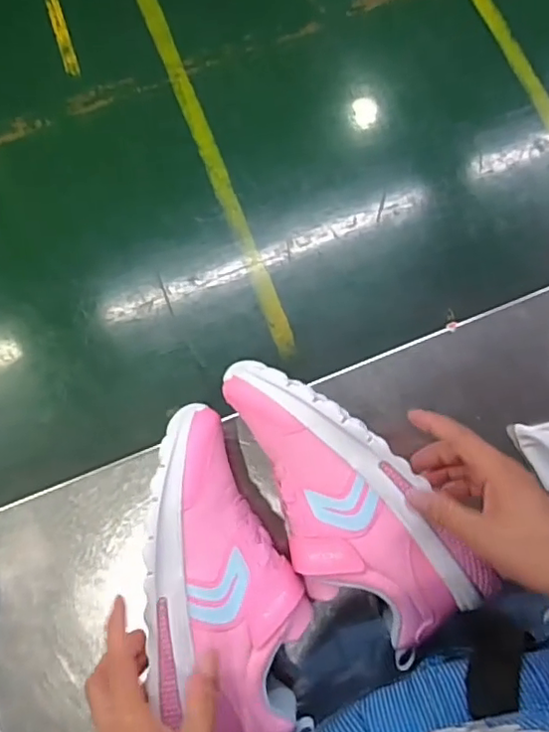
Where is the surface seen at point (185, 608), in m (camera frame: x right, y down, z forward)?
(-0.062, 0.165, 0.428)

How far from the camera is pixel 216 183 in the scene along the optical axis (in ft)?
1.946

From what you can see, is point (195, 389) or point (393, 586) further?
point (195, 389)

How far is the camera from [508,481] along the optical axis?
1.273 feet

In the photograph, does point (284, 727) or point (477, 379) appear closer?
point (284, 727)

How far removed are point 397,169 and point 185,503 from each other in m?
0.400

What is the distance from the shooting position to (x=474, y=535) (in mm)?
391

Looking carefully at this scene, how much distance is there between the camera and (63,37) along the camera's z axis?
2.029 ft

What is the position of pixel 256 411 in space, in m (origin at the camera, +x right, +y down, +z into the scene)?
(-0.015, 0.033, 0.464)

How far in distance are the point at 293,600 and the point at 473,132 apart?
1.591 feet

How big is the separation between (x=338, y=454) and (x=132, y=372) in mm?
232

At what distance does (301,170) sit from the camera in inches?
23.75

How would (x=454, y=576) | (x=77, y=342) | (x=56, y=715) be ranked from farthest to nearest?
1. (x=77, y=342)
2. (x=56, y=715)
3. (x=454, y=576)

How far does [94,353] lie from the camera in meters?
0.573

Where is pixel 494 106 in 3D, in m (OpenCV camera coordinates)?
(0.234, -0.277, 0.603)

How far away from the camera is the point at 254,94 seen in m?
0.609

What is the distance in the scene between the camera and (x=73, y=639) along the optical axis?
511mm

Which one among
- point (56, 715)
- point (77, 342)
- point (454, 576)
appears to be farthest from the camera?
point (77, 342)

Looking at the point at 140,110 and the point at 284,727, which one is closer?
the point at 284,727

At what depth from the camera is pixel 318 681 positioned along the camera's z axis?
0.529 metres

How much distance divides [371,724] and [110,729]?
0.163 m

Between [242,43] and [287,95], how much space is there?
82 millimetres

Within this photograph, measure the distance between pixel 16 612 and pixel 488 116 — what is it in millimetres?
650
